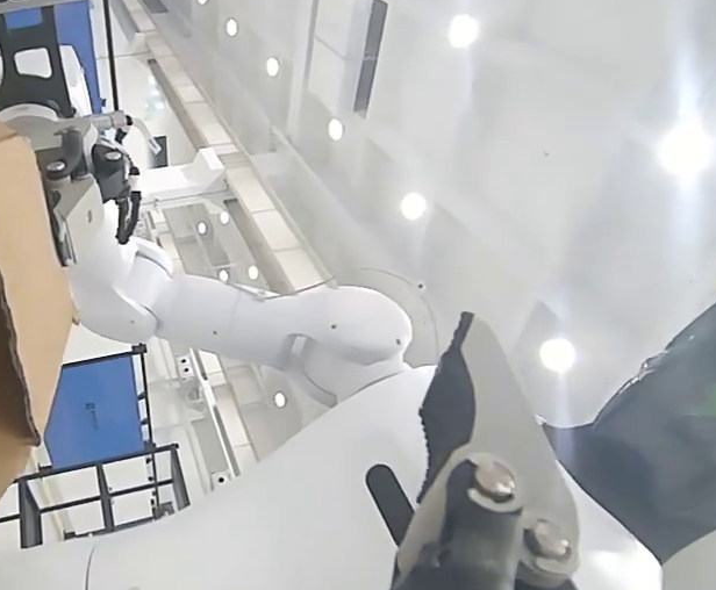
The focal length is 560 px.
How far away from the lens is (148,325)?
61.4cm

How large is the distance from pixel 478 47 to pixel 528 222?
1526 millimetres

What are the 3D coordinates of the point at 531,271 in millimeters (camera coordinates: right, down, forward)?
(1385, -197, 5193)

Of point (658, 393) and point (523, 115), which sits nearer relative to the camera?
point (658, 393)

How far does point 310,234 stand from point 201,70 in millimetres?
3196

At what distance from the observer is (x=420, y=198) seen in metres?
5.792

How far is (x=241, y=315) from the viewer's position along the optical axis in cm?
64.4

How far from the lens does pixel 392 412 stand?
503 mm

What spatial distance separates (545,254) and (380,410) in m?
4.897

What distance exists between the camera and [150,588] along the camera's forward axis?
1.425ft

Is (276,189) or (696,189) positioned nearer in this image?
(696,189)

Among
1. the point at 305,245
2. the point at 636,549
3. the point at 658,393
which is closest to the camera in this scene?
the point at 636,549

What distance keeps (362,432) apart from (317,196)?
6.388m

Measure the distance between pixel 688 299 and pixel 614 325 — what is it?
0.511 meters

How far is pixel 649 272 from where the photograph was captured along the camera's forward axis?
466.2 centimetres

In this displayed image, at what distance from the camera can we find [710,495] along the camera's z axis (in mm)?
543

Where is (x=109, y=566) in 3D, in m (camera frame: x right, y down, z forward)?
(-0.210, 0.242, 0.449)

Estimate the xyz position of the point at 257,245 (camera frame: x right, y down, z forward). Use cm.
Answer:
(-123.4, -62.6, 704.8)

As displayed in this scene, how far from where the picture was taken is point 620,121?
4.580 m

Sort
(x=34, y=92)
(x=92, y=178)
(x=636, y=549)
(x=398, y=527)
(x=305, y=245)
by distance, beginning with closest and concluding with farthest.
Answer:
(x=92, y=178) < (x=34, y=92) < (x=398, y=527) < (x=636, y=549) < (x=305, y=245)

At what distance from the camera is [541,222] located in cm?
514.4

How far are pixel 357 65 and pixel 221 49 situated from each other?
2.602 metres

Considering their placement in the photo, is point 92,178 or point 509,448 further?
point 92,178
